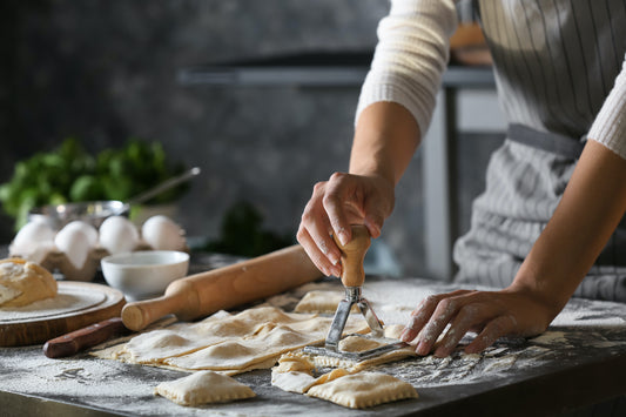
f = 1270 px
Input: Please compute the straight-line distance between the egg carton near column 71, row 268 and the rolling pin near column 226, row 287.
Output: 19 cm
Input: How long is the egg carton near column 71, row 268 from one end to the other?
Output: 18 cm
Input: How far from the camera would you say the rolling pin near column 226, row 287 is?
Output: 121 cm
